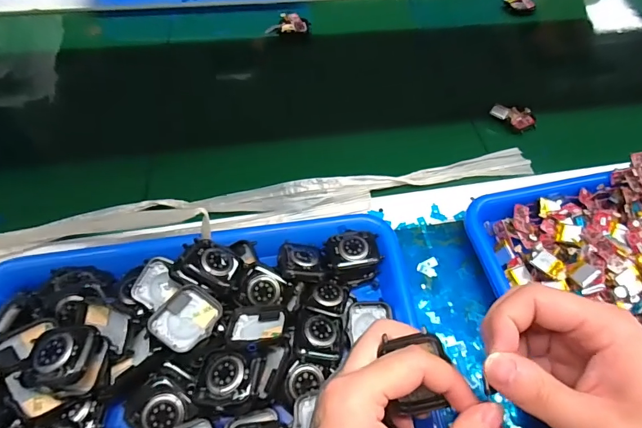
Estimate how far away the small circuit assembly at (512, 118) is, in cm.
51.5
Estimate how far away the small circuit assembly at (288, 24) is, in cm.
60.0
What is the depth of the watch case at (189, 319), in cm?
29.6
